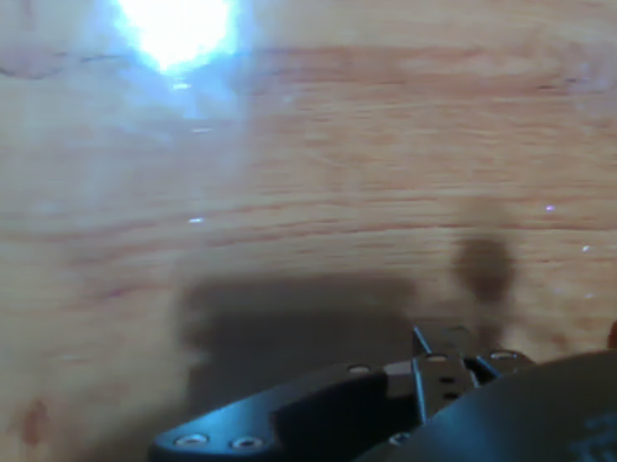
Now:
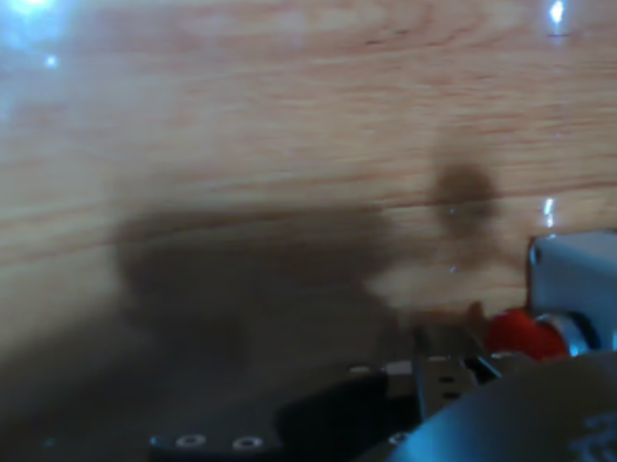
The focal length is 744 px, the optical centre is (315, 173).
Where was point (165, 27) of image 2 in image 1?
[381, 63]
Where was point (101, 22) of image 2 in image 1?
[333, 56]
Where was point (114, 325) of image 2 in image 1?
[319, 301]
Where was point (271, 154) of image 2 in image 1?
[455, 173]
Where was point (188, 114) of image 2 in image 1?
[392, 134]
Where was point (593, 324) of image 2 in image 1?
out of view
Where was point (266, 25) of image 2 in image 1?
[460, 67]
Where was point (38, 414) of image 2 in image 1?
[254, 368]
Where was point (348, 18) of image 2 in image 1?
[527, 66]
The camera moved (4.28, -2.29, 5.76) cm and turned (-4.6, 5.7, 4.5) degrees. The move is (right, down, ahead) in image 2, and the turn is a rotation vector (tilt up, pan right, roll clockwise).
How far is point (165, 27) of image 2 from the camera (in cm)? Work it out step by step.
Match in image 1: (381, 63)
Lens distortion: small
Without the rotation = (381, 63) rotated by (4.6, -5.7, -4.5) degrees = (296, 0)
Shift in x = 296 - 165 = 131 px
Pixels from centre = 296 - 315 = -19 px
Depth = (focal length × move right - pixels from centre × move ahead) / shift = (744 × 4.28 - (-19) × 5.76) / 131 = (3184.32 - (-109.44)) / 131 = 3293.76 / 131 = 25.1 cm
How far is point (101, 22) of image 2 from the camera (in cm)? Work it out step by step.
Match in image 1: (333, 56)
Lens distortion: small
Without the rotation = (333, 56) rotated by (4.6, -5.7, -4.5) degrees = (247, -5)
Shift in x = 247 - 101 = 146 px
Pixels from centre = 247 - 315 = -68 px
Depth = (focal length × move right - pixels from centre × move ahead) / shift = (744 × 4.28 - (-68) × 5.76) / 146 = (3184.32 - (-391.68)) / 146 = 3576 / 146 = 24.5 cm
